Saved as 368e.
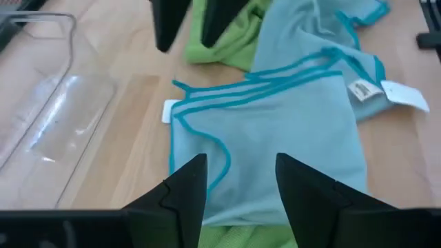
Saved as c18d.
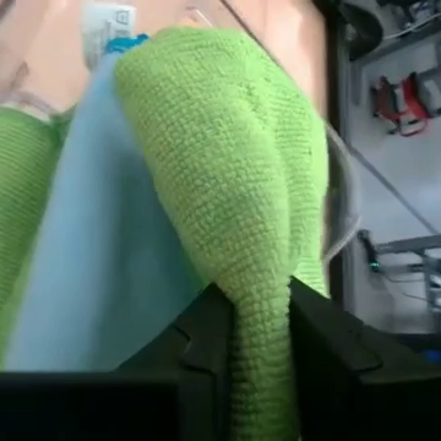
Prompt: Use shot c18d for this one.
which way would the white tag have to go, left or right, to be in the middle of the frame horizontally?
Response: Right.

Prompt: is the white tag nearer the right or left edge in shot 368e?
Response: Right.

